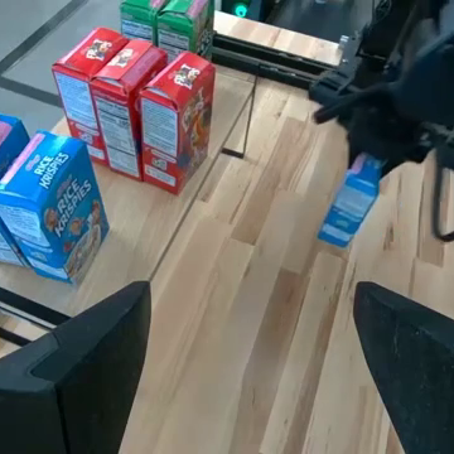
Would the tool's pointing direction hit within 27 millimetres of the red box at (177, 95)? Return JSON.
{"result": false}
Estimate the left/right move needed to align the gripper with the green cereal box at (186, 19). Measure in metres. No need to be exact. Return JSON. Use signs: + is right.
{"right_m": -0.05}
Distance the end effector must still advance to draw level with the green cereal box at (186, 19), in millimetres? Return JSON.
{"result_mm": 377}
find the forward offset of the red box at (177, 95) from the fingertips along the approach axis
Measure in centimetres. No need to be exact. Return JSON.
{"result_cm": 27}
